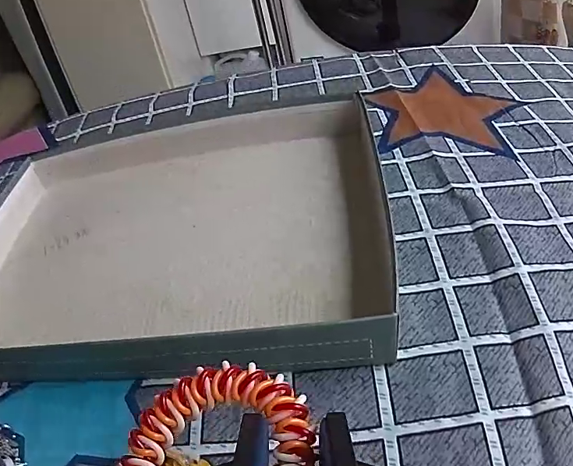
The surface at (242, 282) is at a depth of 263 millimeters.
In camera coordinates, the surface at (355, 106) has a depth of 346 millimeters.
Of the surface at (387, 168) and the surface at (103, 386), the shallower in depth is the surface at (103, 386).
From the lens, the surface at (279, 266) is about 268 millimeters away.
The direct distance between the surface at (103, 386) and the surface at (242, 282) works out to 95 millimeters.
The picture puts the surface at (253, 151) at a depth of 367 millimeters.
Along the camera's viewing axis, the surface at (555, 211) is 269 millimeters out.
